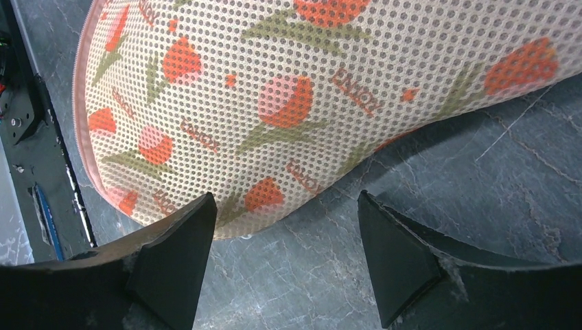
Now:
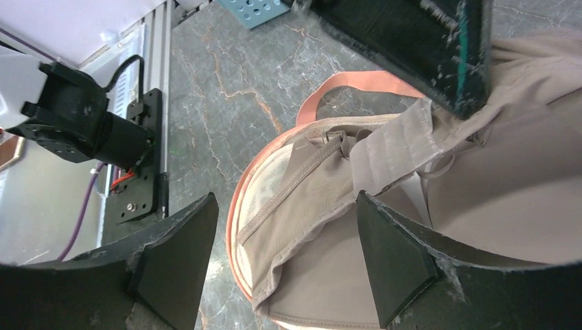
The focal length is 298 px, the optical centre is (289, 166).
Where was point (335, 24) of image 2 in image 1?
moved
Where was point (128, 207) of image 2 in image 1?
[12, 122]
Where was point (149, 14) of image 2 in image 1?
out of view
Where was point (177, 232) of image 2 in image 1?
on the gripper
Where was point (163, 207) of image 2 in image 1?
[48, 111]
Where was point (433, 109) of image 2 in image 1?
moved
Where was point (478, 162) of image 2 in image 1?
out of view
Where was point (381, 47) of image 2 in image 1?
moved
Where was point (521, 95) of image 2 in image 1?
moved
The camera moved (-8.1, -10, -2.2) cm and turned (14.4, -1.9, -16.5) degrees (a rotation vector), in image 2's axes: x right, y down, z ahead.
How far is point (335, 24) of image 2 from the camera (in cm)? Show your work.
Match in image 1: it moved, so can't triangulate
Depth: about 9.9 cm
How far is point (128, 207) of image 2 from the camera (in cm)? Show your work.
Match in image 1: (12, 122)
Lens distortion: small
Corrected for the turn = (12, 122) rotated by (-14.4, 1.9, 16.5) degrees = (51, 126)
Parallax in y = 126 - 207 = -81 px
Pixels from centre = 126 - 166 = -40 px
Depth = (focal length * move down - pixels from centre * move ahead) / parallax = (298 * (-10) - (-40) * (-2.2)) / (-81) = (-2980 - 88) / (-81) = -3068 / (-81) = 37.9 cm
